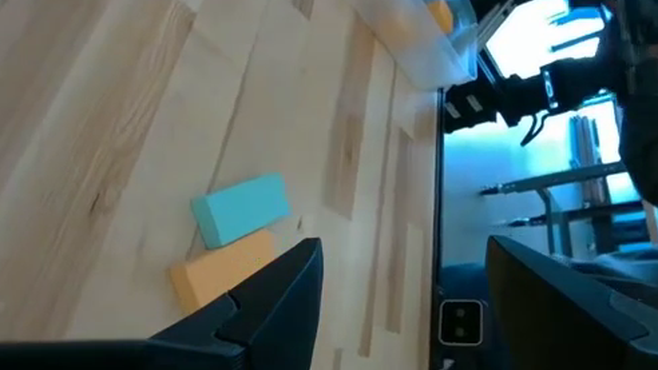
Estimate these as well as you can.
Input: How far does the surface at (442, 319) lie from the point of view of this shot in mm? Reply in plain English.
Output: The distance from the camera to the surface at (442, 319) is 420mm.
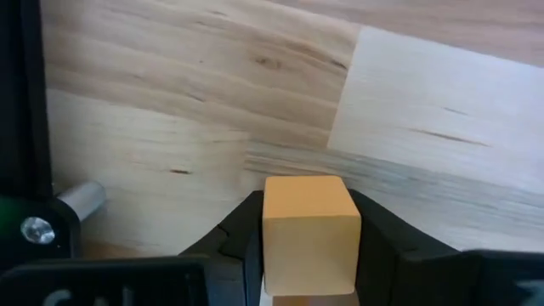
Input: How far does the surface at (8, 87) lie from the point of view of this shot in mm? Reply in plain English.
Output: The distance from the camera to the surface at (8, 87) is 90mm.
